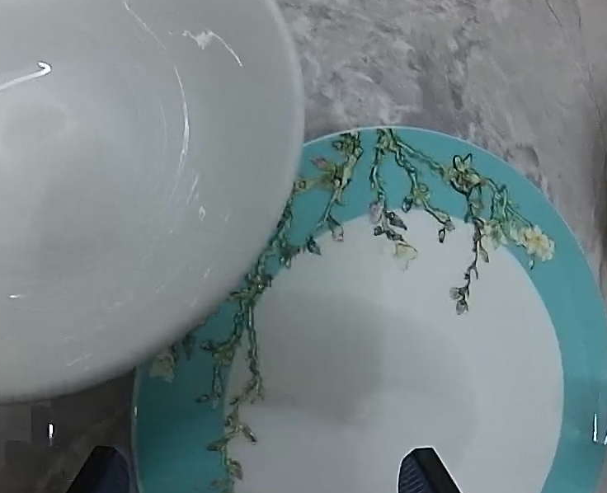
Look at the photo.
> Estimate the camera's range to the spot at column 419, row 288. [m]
The spot at column 419, row 288 sits about 0.183 m away.
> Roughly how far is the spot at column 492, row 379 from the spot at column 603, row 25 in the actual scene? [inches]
About 10.2 in.
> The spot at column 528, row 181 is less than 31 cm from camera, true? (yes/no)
Yes.
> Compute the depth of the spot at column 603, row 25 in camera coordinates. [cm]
Roughly 27.8 cm.
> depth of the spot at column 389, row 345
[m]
Depth: 0.175 m.
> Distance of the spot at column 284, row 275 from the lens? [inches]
6.5 in, roughly.
